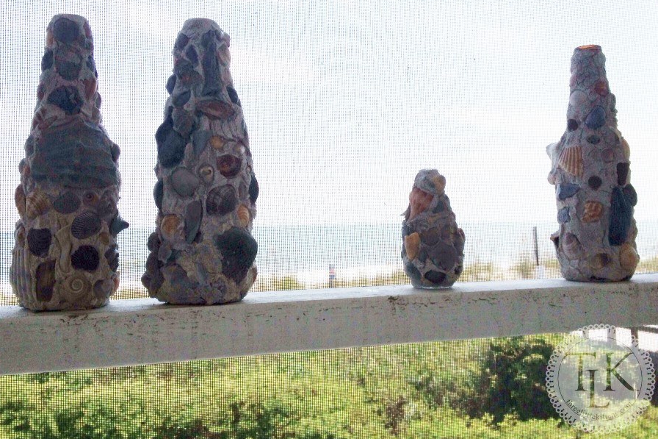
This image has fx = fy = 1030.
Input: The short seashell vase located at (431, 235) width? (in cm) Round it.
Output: 6 cm
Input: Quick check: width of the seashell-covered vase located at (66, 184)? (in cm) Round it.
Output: 8 cm
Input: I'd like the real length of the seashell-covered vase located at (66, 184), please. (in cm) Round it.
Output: 24 cm
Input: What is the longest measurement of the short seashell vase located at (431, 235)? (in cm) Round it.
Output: 11 cm
